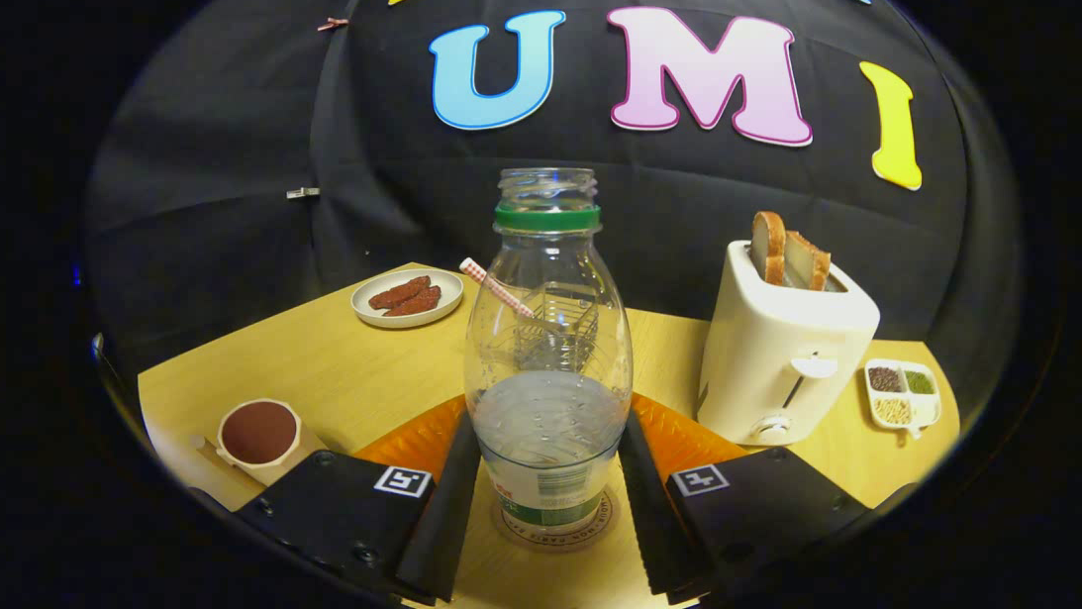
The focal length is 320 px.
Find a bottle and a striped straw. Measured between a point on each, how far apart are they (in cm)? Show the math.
Bottle: pixel (550, 357), depth ~ 9.1 cm
Striped straw: pixel (511, 300), depth ~ 9.3 cm
Difference across the image ~ 2.2 cm
Depth difference = 9.3 - 9.1 = 0.2 cm
Straight-line distance = sqrt(difference across the image**2 + depth difference**2) = sqrt(2.2**2 + 0.2**2) = 2.2 cm
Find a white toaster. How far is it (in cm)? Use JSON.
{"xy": [788, 335], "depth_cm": 16.4}
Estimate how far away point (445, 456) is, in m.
0.088
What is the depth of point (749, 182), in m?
0.437
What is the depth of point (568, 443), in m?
0.093
